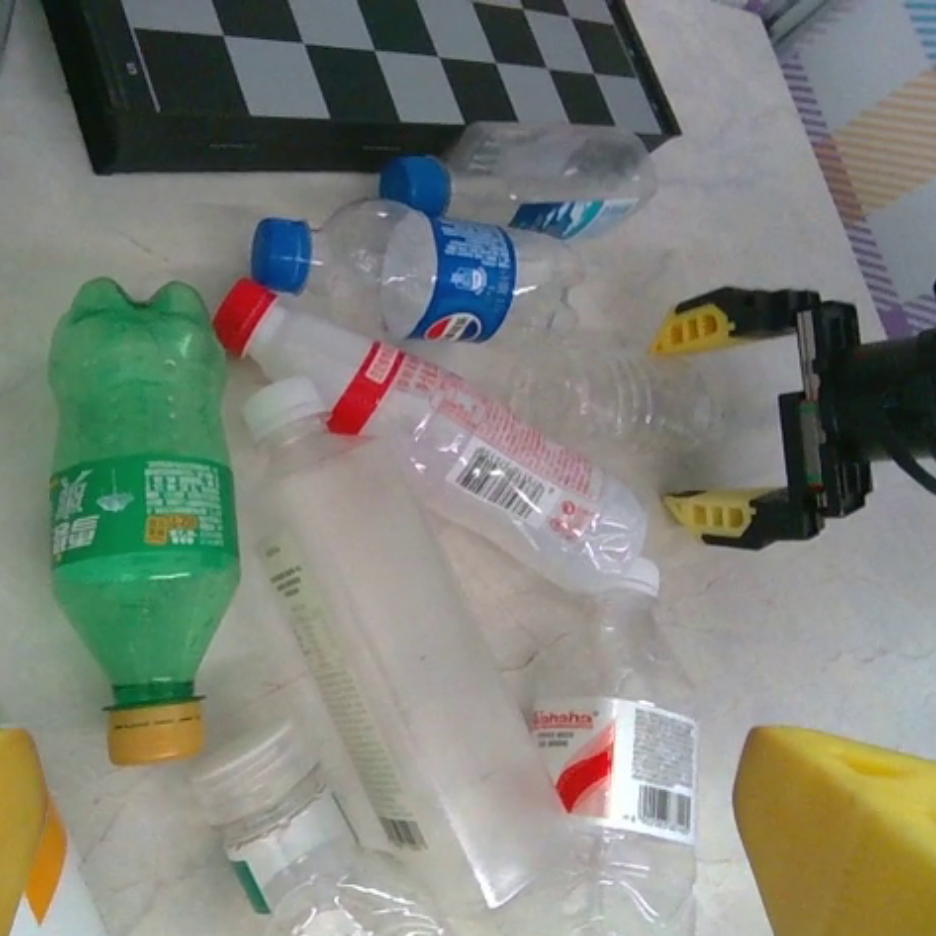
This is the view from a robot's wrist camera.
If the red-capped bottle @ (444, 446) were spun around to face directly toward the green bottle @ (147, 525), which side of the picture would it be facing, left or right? left
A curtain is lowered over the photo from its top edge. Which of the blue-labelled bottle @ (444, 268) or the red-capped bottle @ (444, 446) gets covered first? the blue-labelled bottle
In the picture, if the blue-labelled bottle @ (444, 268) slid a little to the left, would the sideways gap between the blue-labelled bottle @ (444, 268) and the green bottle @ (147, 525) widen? no
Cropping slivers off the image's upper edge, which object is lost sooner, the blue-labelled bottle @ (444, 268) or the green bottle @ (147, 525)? the blue-labelled bottle
